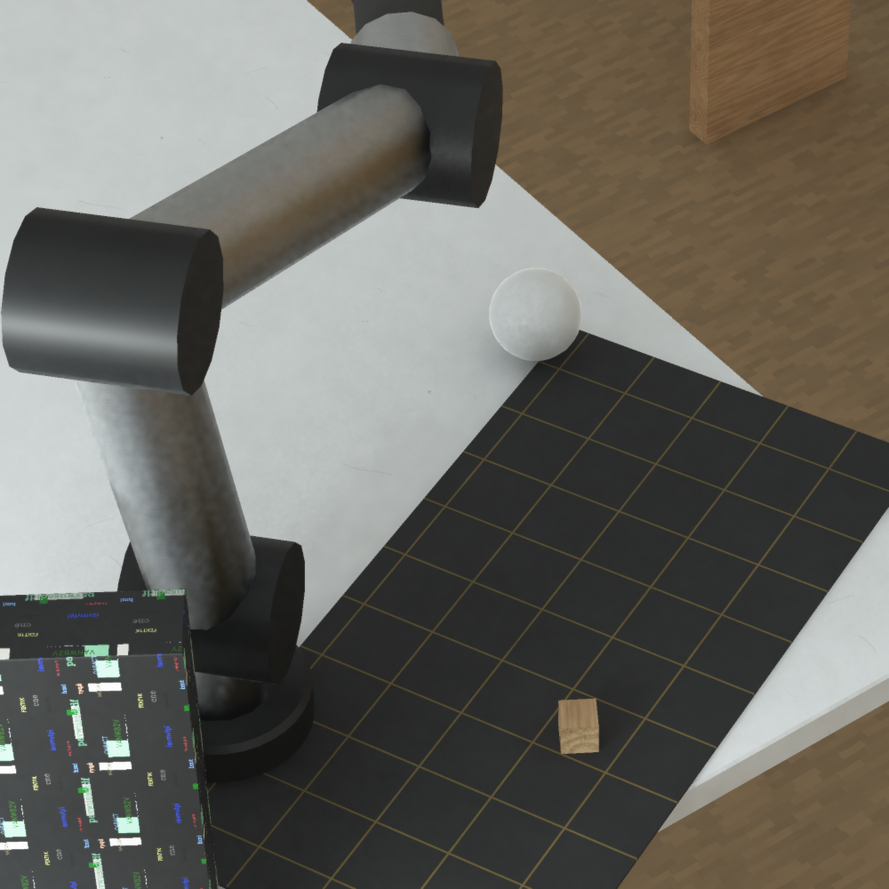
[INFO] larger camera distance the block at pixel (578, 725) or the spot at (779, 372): The spot at (779, 372).
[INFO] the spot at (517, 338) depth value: 8.8 feet.
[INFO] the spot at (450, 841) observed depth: 7.8 feet.
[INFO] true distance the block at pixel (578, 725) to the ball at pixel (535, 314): 1.2 feet.
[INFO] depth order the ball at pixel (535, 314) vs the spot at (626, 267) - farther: The spot at (626, 267).
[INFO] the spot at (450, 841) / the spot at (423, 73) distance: 1.6 feet.
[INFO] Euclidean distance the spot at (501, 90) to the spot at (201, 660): 1.3 feet.
